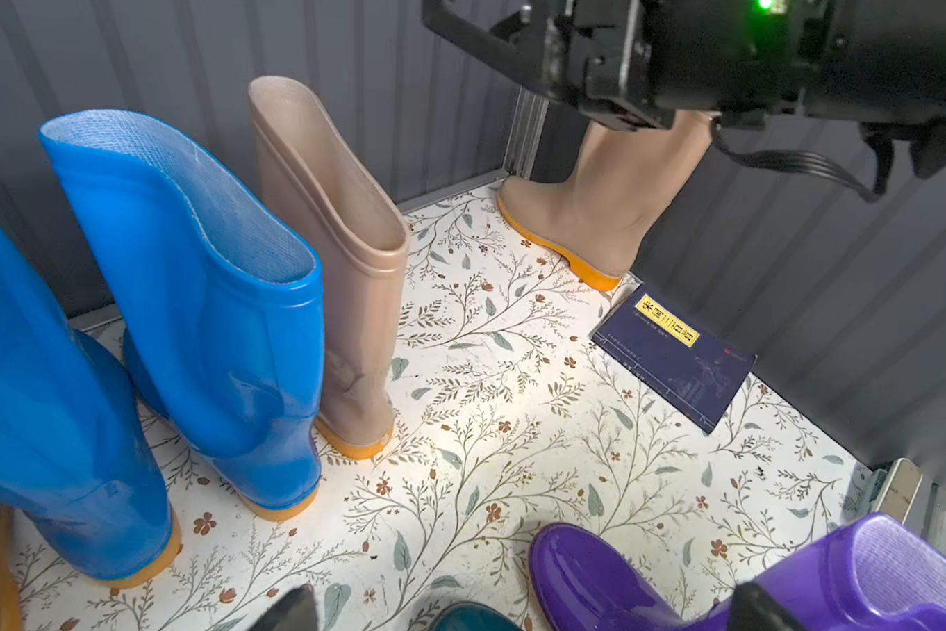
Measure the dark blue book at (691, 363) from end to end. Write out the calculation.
Actual span ≈ 18.4 cm
Endpoints: (620, 304), (733, 397)
Span in the image = √((733 − 620)² + (397 − 304)²) = 146 px
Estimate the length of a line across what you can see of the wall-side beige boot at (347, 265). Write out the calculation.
Actual span ≈ 27.3 cm
Endpoints: (302, 84), (390, 436)
Span in the image = √((390 − 302)² + (436 − 84)²) = 363 px
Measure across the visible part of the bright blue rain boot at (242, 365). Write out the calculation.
Actual span ≈ 27.5 cm
Endpoints: (148, 117), (298, 511)
Span in the image = √((298 − 148)² + (511 − 117)²) = 422 px
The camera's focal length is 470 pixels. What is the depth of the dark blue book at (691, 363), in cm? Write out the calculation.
Depth = focal length × actual span ÷ span in the image = 470 × 18.4 ÷ 146 = 59.2 cm
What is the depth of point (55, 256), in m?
0.442
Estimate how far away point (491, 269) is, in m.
0.657
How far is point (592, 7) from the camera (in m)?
0.157
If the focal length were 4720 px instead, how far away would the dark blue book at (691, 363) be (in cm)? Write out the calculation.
Depth = focal length × actual span ÷ span in the image = 4720 × 18.4 ÷ 146 = 594.8 cm
